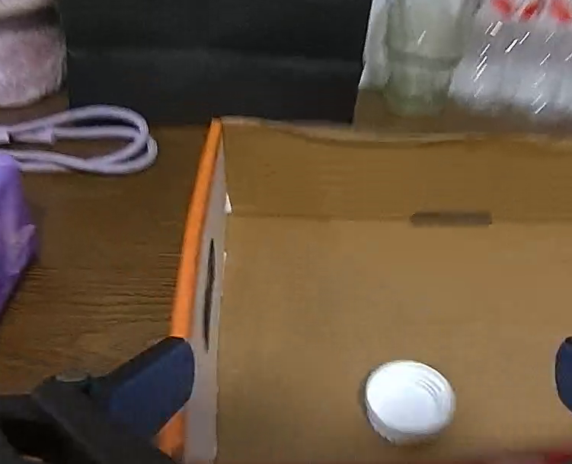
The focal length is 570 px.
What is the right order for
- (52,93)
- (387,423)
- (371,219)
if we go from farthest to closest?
(52,93) > (371,219) > (387,423)

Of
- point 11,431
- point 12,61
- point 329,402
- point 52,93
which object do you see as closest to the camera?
point 11,431

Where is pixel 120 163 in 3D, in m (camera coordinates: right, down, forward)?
(-0.128, -0.051, 0.424)

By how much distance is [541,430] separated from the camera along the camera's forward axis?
0.260 m

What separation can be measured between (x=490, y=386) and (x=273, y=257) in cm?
15.3

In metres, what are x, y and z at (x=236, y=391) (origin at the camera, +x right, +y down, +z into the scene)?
(-0.026, 0.080, 0.279)

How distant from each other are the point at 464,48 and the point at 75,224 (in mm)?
391

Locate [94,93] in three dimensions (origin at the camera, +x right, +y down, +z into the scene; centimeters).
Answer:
(-17.0, -11.7, 46.8)

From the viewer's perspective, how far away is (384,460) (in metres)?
0.251

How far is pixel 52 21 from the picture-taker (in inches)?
19.06

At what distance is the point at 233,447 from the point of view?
255mm

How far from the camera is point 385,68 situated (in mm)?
539

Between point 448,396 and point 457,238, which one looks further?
point 457,238

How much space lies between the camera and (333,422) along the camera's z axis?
26.7 centimetres

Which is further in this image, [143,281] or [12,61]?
[12,61]

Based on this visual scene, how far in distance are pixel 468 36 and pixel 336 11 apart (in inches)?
6.27

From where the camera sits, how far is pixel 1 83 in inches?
19.05

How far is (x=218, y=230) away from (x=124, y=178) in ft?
0.432

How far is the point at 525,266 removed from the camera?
0.357m

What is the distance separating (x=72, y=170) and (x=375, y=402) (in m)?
0.291

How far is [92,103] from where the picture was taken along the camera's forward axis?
0.472 m

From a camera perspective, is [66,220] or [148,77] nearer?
[66,220]

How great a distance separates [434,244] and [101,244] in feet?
0.725
